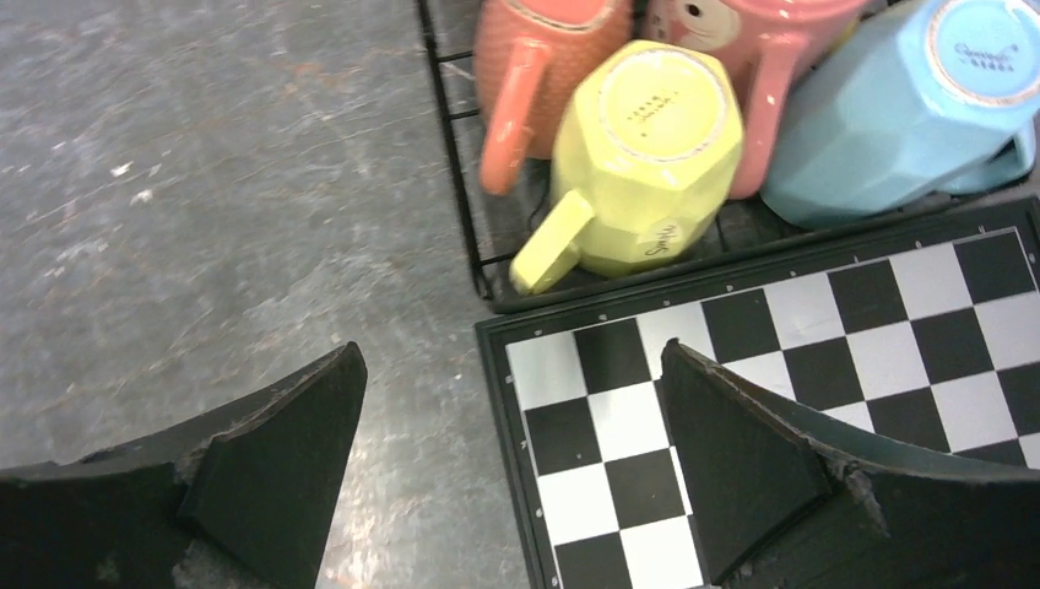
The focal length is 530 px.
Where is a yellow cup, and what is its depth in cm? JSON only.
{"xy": [648, 146], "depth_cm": 19.4}
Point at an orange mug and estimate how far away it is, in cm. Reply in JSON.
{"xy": [547, 39], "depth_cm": 21.4}
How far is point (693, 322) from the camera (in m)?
0.284
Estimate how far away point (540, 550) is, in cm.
27.3
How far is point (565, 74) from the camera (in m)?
0.229
